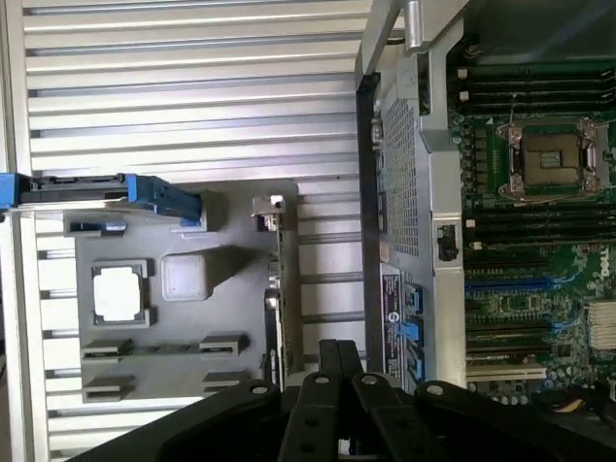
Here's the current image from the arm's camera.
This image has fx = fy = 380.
Is it pixel (406,142) or pixel (37,392) that's farther from the camera?
Answer: pixel (37,392)
Estimate depth: pixel (301,316). Use centimeters. A rough figure will do. Number only.
Answer: 38
What depth does the camera see pixel (488,324) at, in centimeters? A rough figure will do. Number only.
Answer: 36
camera to pixel (359,347) distance pls
Use centimeters. A rough figure will do. Number only.
Answer: 38
how far between pixel (613,216) and pixel (406,142)
Use centimeters. A rough figure will do. Number only.
Answer: 24
So how far is pixel (359,347) from pixel (488,324), in centimeters? A rough figure will do. Number only.
Answer: 12
is pixel (33,323) further away than 73 centimeters from cam
Answer: No
How far away does pixel (613,216) sit from the point where this was shot, in centimeters? A rough figure will do. Number only.
Answer: 35
